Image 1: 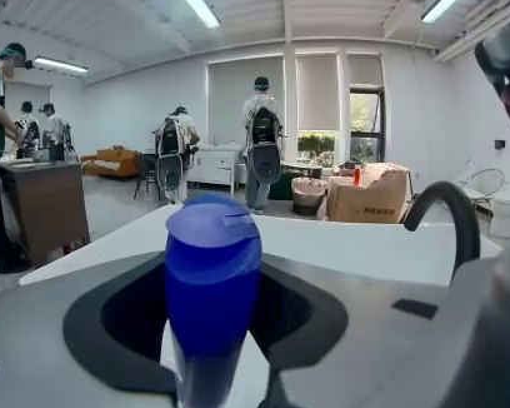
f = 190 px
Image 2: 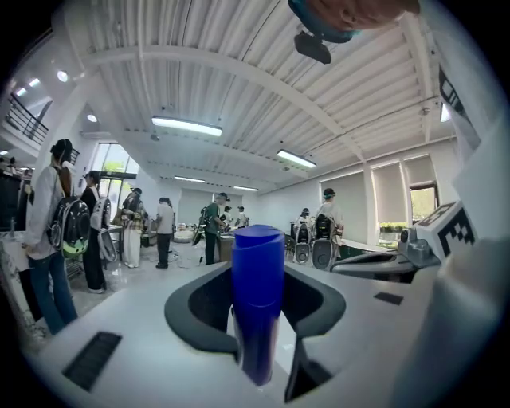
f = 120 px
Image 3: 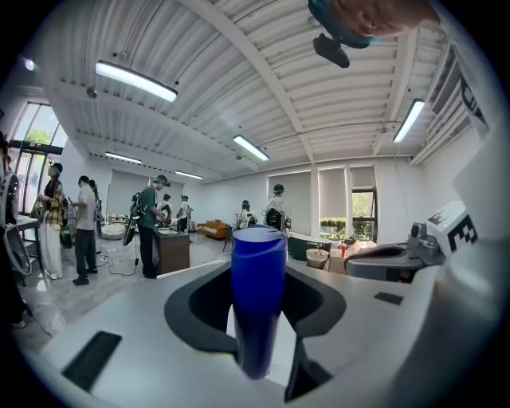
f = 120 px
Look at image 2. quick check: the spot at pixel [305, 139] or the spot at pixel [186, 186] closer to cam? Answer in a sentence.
Of the spot at pixel [186, 186] and the spot at pixel [305, 139], the one nearer the lens is the spot at pixel [305, 139].
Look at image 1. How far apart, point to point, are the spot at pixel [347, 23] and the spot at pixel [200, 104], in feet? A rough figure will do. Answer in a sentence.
Going straight from the spot at pixel [347, 23] to the spot at pixel [200, 104] covers 10 ft.
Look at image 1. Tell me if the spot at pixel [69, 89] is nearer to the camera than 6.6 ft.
no
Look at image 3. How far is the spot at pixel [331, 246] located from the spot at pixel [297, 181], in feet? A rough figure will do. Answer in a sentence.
Going straight from the spot at pixel [331, 246] to the spot at pixel [297, 181] covers 7 ft.
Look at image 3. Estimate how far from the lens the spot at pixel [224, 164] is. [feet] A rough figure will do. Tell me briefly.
The depth of the spot at pixel [224, 164] is 14 ft.
